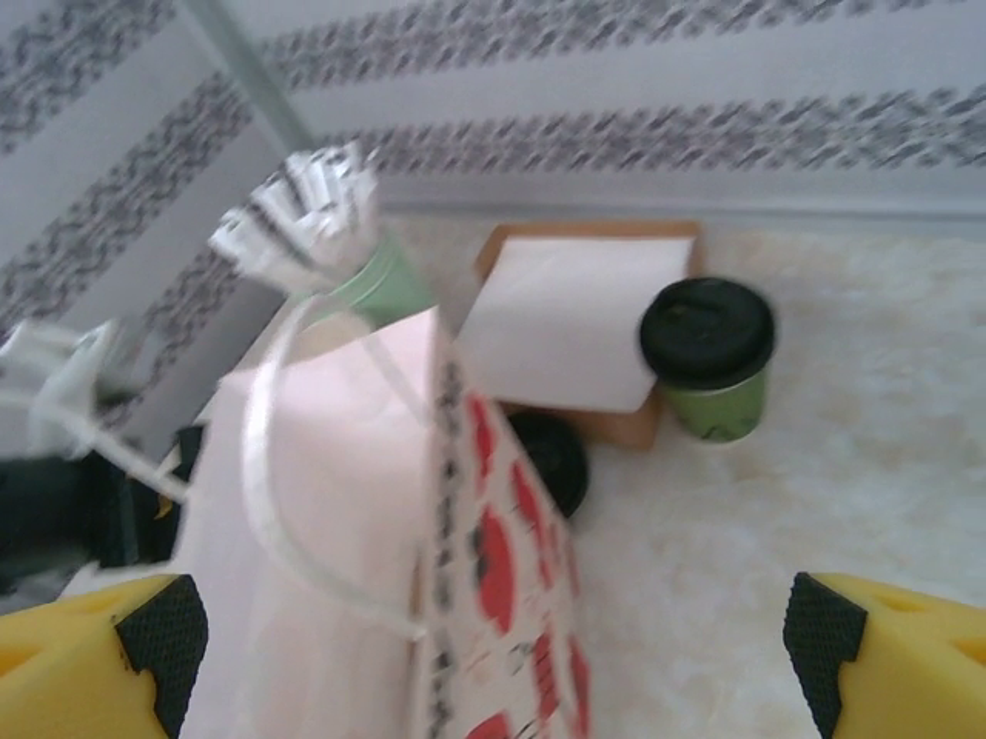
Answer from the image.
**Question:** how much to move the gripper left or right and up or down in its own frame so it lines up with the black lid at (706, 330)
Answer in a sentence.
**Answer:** It's 13.5 cm right and 6.7 cm down in the gripper's frame.

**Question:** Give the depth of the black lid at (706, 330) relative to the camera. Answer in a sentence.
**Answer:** The distance from the camera to the black lid at (706, 330) is 38.1 cm.

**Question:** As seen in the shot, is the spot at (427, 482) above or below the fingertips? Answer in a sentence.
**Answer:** The spot at (427, 482) appears above the fingertips in the shot.

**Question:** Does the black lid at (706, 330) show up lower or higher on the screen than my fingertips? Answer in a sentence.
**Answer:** The black lid at (706, 330) is higher in the picture.

